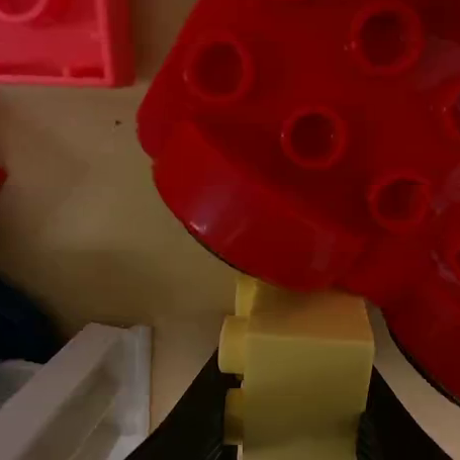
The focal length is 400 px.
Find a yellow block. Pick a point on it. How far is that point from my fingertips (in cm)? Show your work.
Where the fingertips would meet: pixel (287, 364), depth ≈ 9.5 cm
Yellow block: pixel (300, 348), depth ≈ 5.9 cm
Forward = object depth - fingertip depth = 5.9 - 9.5 = -3.6 cm
Right of the fingertips ≈ 0.2 cm
Down from the fingertips ≈ -1.5 cm
Total distance = √(forward² + right² + down²) = √((-3.6)² + 0.2² + (-1.5)²) = 3.9 cm
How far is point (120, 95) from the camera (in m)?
0.078
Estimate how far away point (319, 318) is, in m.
0.062
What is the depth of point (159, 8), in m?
0.070
